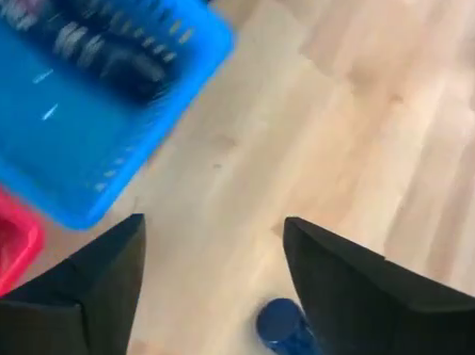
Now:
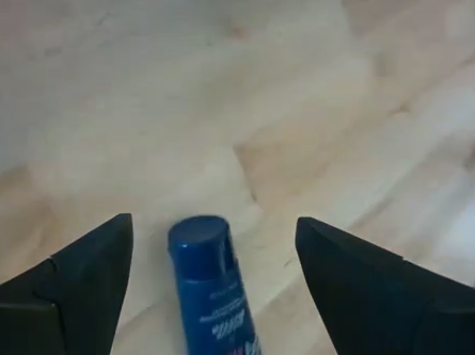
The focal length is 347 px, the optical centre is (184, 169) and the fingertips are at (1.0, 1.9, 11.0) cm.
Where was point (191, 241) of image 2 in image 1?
[278, 339]
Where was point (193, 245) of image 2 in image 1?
[280, 342]
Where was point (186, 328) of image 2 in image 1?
out of view
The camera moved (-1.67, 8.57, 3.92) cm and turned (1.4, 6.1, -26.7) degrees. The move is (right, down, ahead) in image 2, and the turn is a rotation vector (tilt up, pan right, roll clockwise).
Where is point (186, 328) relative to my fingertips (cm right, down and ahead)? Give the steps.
In image 1: out of view, so can't triangulate
Depth ≈ 16.1 cm
Right of the camera = (x - centre x) * depth / focal length = (186 - 184) * 16.1 / 347 = 0.1 cm
Down from the camera = (y - centre y) * depth / focal length = (328 - 169) * 16.1 / 347 = 7.4 cm
From the fingertips = (right, down, depth) - fingertips = (0.1, 7.4, 16.1) - (1.0, 1.9, 11.0) = (-0.9, 5.5, 5.1) cm
Between the fingers? no
